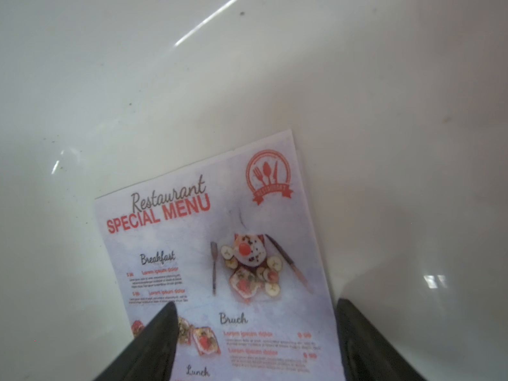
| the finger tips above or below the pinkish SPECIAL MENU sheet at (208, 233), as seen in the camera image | below |
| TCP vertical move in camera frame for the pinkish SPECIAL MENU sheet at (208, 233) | up |
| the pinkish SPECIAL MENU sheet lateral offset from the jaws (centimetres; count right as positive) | -3 |
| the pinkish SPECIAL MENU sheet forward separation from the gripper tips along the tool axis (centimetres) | 3 |
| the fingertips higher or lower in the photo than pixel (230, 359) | higher |
